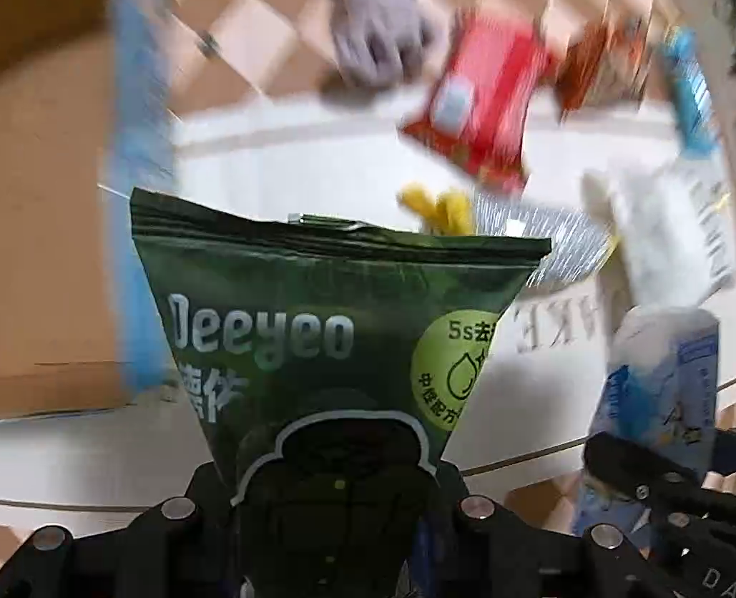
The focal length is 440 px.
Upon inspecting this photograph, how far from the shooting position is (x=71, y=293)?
0.231 meters

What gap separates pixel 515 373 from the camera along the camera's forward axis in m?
0.277

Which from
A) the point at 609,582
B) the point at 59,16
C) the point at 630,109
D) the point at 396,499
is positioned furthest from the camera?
the point at 630,109

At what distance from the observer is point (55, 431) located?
23.4cm

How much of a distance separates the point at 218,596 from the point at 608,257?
315 mm

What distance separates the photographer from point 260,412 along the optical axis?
71 mm

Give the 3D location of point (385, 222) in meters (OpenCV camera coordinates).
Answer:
(0.011, -0.046, 0.264)

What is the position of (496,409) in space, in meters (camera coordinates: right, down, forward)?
(0.086, 0.072, 0.275)

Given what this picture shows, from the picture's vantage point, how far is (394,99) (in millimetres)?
264

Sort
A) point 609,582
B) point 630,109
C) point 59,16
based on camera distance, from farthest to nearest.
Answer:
point 630,109
point 59,16
point 609,582

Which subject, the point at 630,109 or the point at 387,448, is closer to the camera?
the point at 387,448

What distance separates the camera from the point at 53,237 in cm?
22.8

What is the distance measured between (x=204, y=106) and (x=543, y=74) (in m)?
0.240

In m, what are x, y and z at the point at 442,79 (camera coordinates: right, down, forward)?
(0.053, -0.146, 0.265)

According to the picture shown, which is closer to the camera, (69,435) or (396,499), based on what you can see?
(396,499)

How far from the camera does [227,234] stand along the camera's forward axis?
6.3 cm

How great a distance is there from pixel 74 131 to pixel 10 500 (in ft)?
0.921

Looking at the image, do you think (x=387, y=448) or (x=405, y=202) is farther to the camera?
(x=405, y=202)

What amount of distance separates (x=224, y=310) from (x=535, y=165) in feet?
0.887

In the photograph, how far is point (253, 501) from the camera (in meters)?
0.077

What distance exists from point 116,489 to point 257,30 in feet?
1.072

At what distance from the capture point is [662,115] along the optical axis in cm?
29.8

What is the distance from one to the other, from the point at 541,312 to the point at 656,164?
0.574 feet
